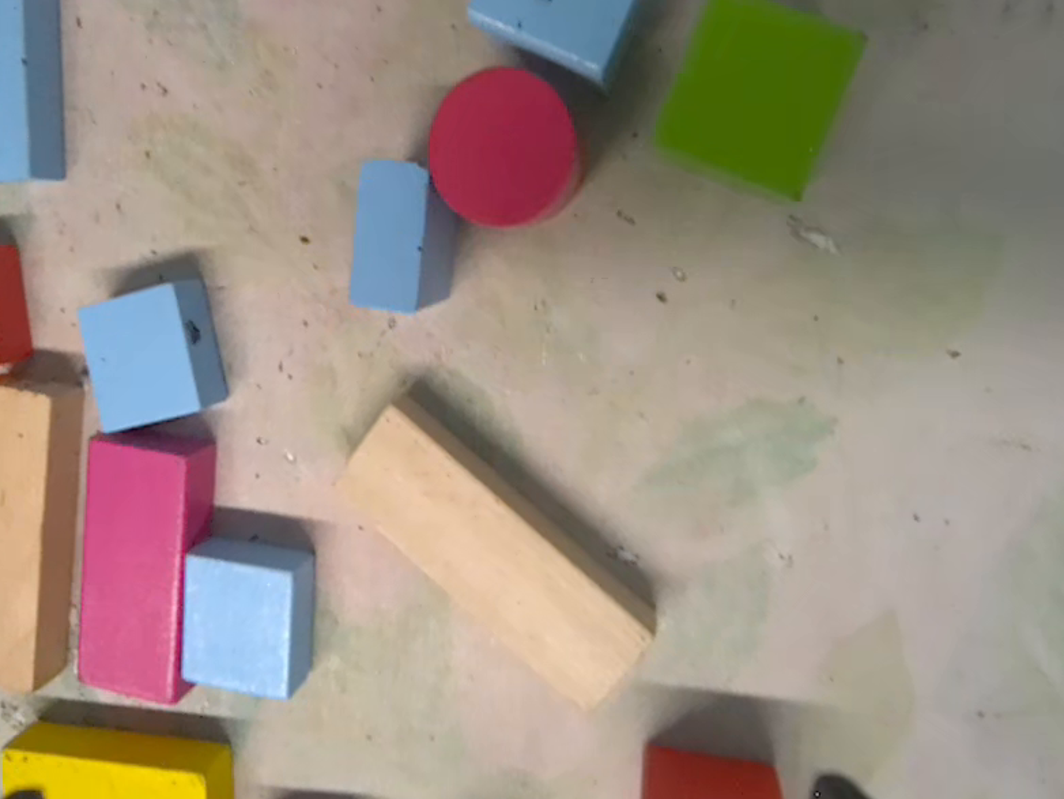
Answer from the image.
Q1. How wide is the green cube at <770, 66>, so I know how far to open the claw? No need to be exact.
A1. 3 cm.

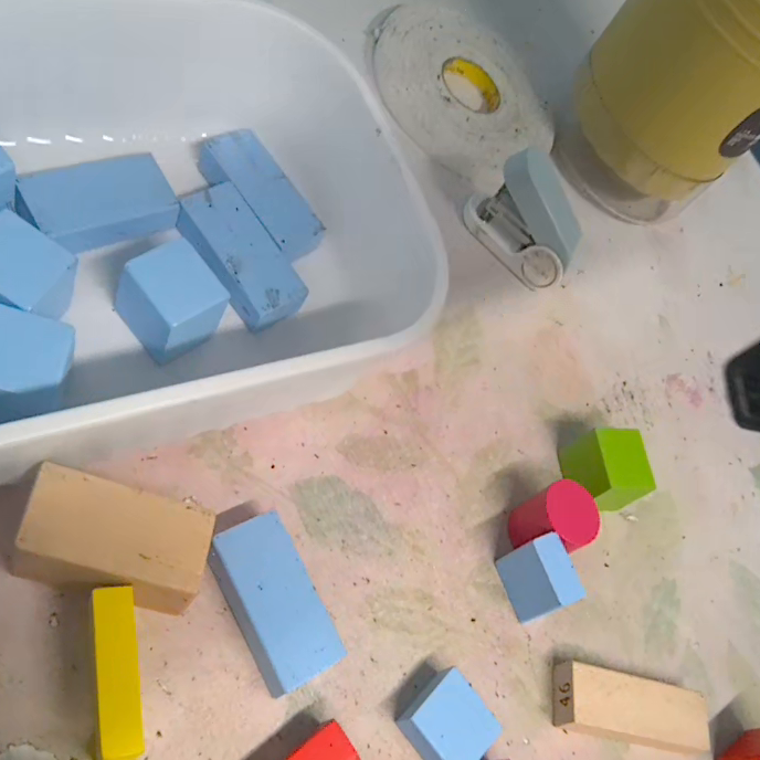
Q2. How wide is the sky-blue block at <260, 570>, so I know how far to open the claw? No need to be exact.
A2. 3 cm.

